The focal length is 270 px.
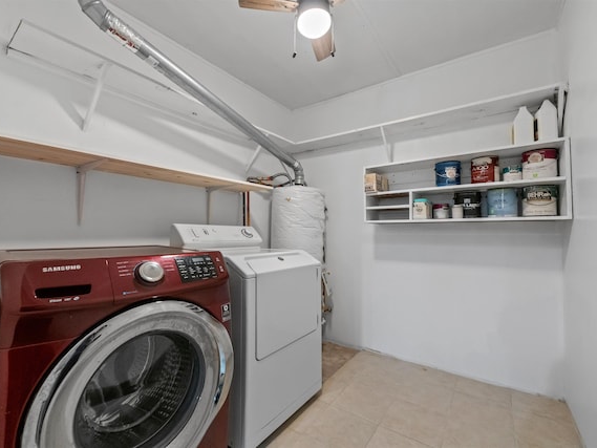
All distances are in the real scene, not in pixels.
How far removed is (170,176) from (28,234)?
2.40 feet

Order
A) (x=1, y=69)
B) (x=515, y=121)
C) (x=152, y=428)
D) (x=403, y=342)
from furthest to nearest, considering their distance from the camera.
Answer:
(x=403, y=342), (x=515, y=121), (x=1, y=69), (x=152, y=428)

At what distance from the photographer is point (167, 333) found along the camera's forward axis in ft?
3.59

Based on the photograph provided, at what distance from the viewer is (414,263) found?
2.29 meters

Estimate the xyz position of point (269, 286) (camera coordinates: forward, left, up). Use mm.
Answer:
(1498, 159, -343)

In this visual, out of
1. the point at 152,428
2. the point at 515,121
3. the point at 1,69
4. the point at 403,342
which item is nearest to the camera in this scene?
the point at 152,428

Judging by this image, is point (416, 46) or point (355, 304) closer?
point (416, 46)

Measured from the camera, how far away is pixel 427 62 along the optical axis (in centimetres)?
219

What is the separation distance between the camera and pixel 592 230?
121 centimetres

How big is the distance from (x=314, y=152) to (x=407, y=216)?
46.0 inches

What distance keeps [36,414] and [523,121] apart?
2.64 metres

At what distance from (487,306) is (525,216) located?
0.73 m

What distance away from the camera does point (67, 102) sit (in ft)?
5.02

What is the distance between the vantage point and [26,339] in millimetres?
786

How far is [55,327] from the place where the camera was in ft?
2.72

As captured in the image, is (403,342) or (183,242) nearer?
(183,242)

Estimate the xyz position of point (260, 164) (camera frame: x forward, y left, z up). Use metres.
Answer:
(2.72, 0.37, 0.59)

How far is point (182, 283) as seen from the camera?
1.11 meters

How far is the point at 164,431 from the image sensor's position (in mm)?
1118

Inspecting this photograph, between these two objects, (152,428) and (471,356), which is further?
(471,356)

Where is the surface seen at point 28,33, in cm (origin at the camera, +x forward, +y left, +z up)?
(125, 120, 85)

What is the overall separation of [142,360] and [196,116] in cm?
165

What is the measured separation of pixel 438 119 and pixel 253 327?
1.96 metres
